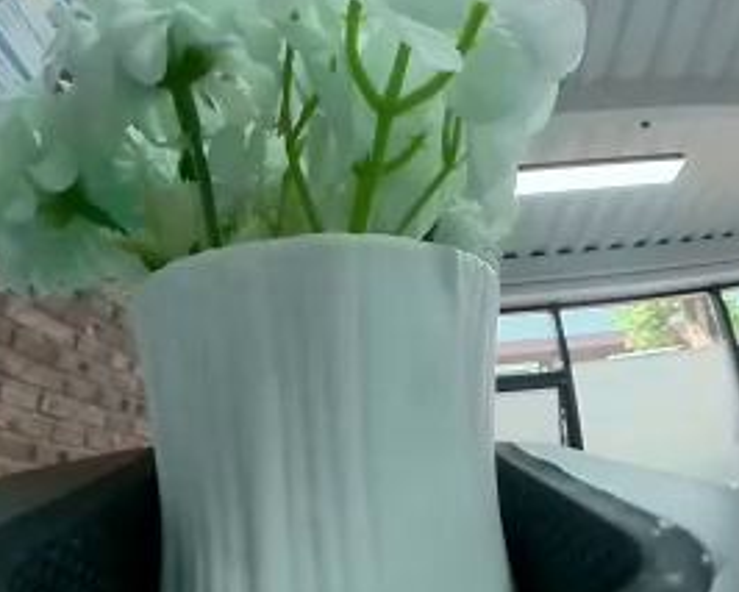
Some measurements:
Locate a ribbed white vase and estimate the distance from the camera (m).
<337, 568>, 0.07 metres

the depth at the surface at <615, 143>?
2.31 metres

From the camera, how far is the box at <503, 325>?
not in view

